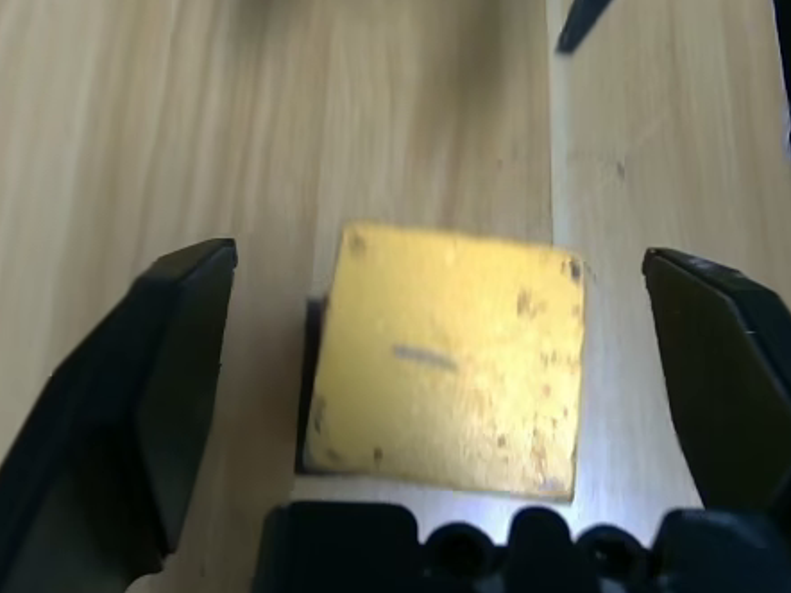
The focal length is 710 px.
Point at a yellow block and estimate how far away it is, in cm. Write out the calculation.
Pixel: (450, 375)
Opposite edges: (322, 343), (581, 378)
Apparent size = sqrt((581 - 322)^2 + (378 - 343)^2) = 261 px
Actual size: about 3.8 cm
Distance = focal length * actual size / apparent size = 710 * 3.8 / 261 = 10.3 cm
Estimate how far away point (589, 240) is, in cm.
23.7
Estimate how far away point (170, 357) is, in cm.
9.0
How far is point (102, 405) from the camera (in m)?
0.078
